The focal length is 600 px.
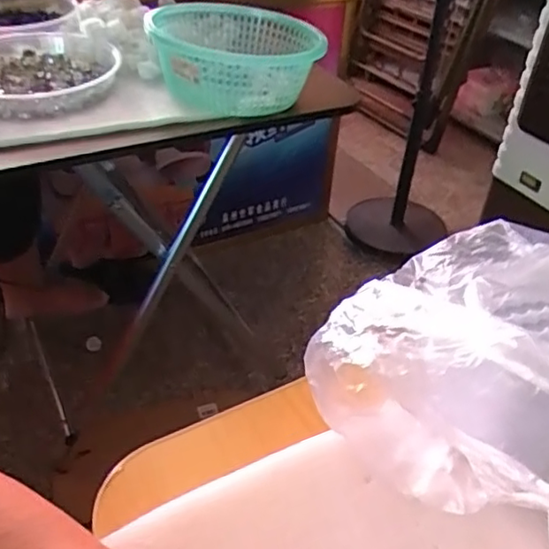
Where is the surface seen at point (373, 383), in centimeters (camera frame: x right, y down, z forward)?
(5.7, 6.2, 34.2)

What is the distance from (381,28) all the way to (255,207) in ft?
3.271

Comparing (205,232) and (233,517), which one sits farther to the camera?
(205,232)

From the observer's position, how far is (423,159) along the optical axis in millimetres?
2166

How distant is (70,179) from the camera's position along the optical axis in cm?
124.5

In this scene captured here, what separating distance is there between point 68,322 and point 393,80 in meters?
1.601

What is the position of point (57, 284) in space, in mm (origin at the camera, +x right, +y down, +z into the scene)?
(-489, 22, 1341)

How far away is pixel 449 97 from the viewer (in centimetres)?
212.9

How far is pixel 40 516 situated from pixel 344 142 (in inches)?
79.20

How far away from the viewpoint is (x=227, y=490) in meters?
0.338

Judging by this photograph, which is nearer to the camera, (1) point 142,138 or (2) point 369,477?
(2) point 369,477

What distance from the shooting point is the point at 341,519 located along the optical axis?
1.099 ft

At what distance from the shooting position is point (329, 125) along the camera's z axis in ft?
5.215

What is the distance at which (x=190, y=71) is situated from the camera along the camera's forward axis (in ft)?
2.409

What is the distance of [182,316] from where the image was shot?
1.356 m

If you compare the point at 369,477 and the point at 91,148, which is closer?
the point at 369,477

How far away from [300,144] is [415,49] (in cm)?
103.1

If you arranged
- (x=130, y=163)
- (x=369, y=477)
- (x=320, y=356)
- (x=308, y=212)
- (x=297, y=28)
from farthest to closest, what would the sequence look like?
1. (x=308, y=212)
2. (x=130, y=163)
3. (x=297, y=28)
4. (x=369, y=477)
5. (x=320, y=356)

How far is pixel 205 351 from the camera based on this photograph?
1.394 metres

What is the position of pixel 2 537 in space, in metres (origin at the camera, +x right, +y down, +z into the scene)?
(-0.119, 0.115, 0.260)

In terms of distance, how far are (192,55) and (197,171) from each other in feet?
2.358

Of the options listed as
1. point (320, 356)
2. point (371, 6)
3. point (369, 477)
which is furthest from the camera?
point (371, 6)

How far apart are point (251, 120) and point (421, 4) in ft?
5.697
